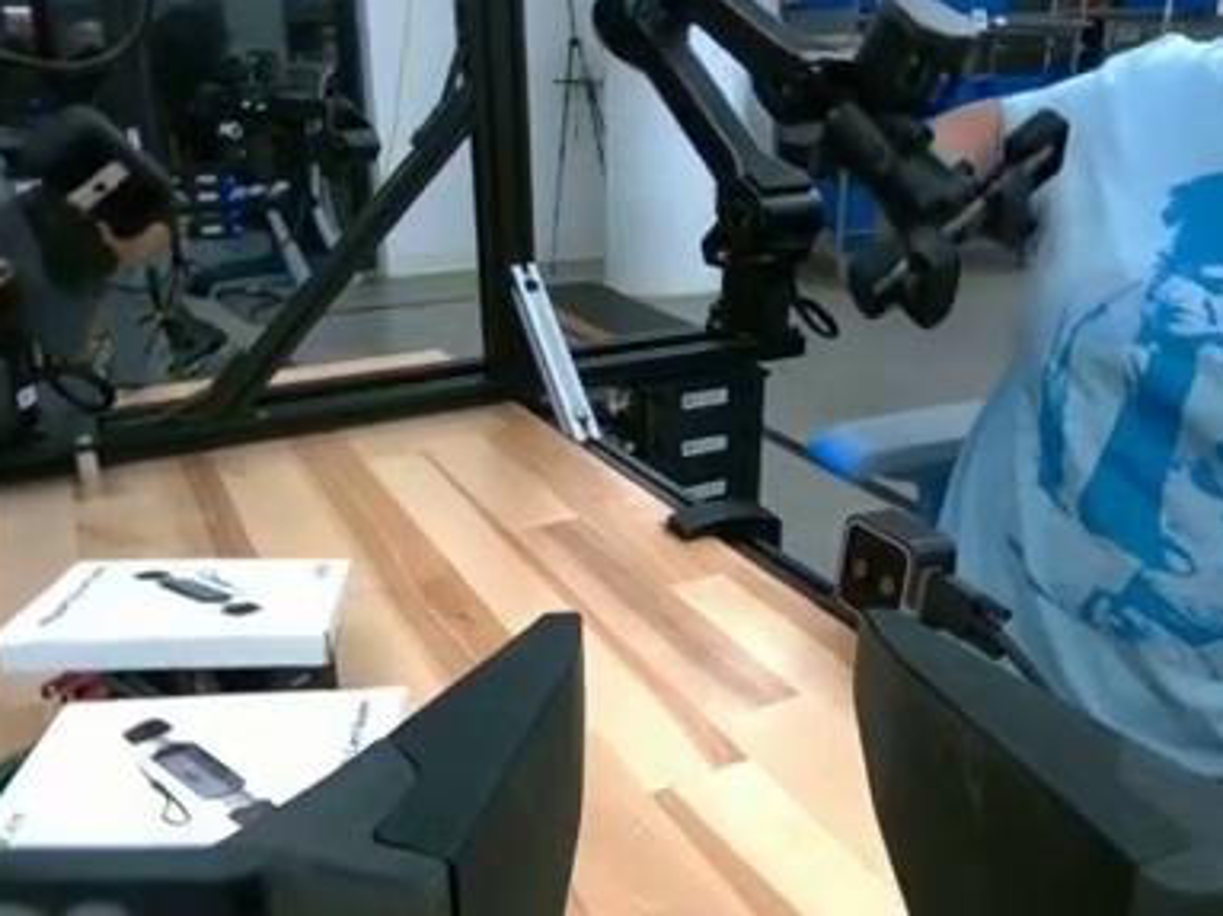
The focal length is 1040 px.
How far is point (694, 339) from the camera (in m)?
0.942
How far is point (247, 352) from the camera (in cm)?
73.4
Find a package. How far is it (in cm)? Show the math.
Position in the image: (135, 614)
Endpoints: (14, 615), (336, 615)
Span in the image = 336 - 14 = 322 px
True span: about 11.8 cm
Depth = focal length * true span / span in the image = 1040 * 11.8 / 322 = 38.1 cm
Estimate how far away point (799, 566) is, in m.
0.542
